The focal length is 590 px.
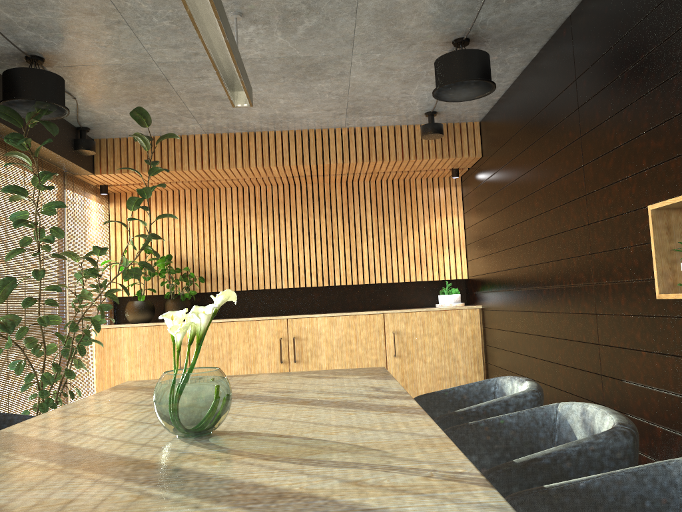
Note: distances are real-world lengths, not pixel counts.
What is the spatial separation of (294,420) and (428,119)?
4979 mm

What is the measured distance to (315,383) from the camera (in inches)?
138

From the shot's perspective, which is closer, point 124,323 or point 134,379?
point 134,379

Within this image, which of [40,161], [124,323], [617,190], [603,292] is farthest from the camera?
[124,323]

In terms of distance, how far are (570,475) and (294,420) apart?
1.06 m

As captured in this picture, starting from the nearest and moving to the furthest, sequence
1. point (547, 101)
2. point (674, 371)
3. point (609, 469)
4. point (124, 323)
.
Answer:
point (609, 469) < point (674, 371) < point (547, 101) < point (124, 323)

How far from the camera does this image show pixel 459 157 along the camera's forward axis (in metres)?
7.11

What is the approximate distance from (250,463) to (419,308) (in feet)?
20.8

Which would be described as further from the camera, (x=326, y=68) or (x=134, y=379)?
(x=134, y=379)

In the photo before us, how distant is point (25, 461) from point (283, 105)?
4837 millimetres

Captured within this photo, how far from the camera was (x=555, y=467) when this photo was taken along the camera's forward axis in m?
1.93

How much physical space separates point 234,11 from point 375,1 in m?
1.00

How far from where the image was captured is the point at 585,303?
4.48 meters

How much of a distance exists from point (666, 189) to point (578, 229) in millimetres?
1195

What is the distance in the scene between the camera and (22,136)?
4.86 meters

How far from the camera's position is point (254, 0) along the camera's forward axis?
4054 mm

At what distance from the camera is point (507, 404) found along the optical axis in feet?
9.36

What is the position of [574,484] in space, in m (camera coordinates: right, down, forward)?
(0.65, 0.64, 1.65)

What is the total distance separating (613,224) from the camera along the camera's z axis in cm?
399

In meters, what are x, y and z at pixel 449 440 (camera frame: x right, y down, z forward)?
(0.36, 0.60, 1.94)

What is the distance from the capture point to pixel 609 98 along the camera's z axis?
3.96 m

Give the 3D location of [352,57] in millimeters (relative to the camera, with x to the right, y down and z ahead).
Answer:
(100, -1708, 5074)

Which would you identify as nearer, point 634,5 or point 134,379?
point 634,5
